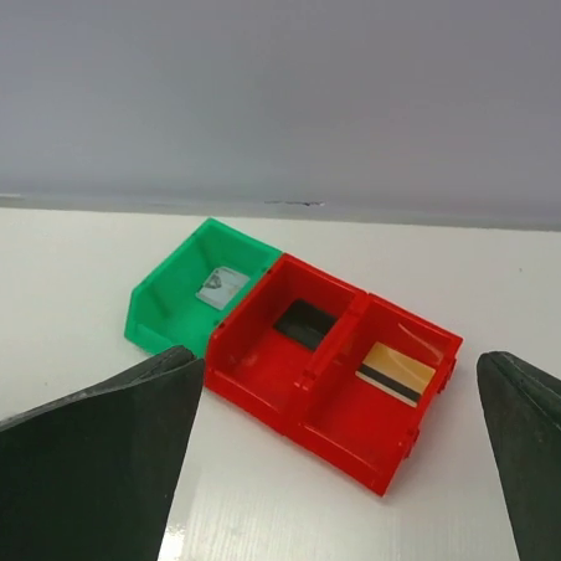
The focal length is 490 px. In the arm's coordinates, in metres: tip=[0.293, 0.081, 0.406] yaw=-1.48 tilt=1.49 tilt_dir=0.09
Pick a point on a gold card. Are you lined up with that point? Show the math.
Gold card: at (397, 371)
Spot straight below the gripper: (358, 555)
Error right in the image ≈ 0.049 m
Error up in the image ≈ 0.196 m
Image right, in the arm's axes = (cos(yaw), sin(yaw)) = (cos(-1.48), sin(-1.48)) = (0.091, -0.996)
Image up, in the arm's axes = (-sin(yaw), cos(yaw)) = (0.996, 0.091)
Move = error right × image right + error up × image up = 0.049 × (0.091, -0.996) + 0.196 × (0.996, 0.091) = (0.200, -0.031) m
Target = tip + move = (0.293, 0.081) + (0.200, -0.031) = (0.493, 0.050) m
Distance to move = √(0.200² + (-0.031)²) = 0.202 m
Lined up (within 0.02 m)? 0.202 ≥ 0.02, so no
